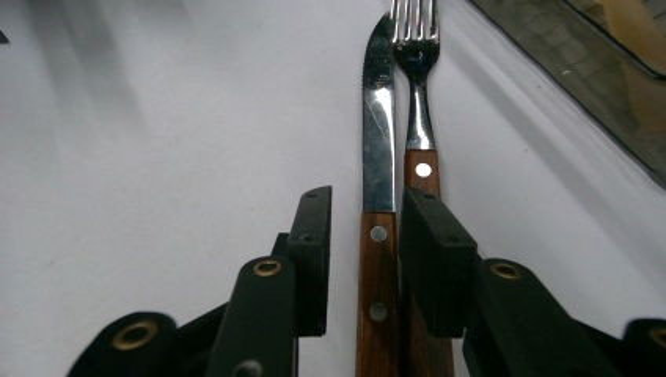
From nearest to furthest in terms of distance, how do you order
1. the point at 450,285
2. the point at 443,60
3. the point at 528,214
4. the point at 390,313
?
the point at 450,285 → the point at 390,313 → the point at 528,214 → the point at 443,60

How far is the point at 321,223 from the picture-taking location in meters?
0.077

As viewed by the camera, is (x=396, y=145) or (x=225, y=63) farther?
(x=225, y=63)

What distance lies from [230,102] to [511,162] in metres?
0.131

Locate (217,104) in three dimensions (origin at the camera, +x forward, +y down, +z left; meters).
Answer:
(0.168, -0.041, 0.057)

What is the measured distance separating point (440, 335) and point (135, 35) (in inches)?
8.51

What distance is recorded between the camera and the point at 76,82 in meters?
0.183

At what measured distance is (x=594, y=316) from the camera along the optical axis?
0.117 meters

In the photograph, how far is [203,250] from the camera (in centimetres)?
14.0

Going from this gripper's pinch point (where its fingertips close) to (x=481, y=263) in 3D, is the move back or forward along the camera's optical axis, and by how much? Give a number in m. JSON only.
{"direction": "back", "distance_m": 0.045}

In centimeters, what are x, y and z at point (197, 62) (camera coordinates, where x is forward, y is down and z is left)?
(18.0, -6.7, 7.2)

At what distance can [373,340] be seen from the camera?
0.370 ft

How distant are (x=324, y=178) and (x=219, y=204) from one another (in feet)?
0.154

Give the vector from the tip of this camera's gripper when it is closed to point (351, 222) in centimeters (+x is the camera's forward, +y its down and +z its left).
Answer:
(2.6, 0.7, 0.1)

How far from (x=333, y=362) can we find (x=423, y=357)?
0.038m

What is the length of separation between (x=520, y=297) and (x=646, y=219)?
0.364ft

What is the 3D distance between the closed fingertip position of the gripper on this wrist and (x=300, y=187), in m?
0.041

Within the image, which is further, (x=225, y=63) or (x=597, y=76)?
(x=225, y=63)

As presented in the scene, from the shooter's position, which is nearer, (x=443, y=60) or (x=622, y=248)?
(x=622, y=248)

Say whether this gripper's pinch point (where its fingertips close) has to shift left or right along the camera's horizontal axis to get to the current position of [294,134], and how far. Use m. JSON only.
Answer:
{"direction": "left", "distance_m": 0.026}

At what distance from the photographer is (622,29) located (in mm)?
146

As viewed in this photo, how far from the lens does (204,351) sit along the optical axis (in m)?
0.062

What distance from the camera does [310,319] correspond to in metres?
0.072

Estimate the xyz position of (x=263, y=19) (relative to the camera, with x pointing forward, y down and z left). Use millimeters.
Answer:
(187, -93, 38)

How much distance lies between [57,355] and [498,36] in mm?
234

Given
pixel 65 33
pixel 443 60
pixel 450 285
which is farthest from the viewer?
pixel 65 33

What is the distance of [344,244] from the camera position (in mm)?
135
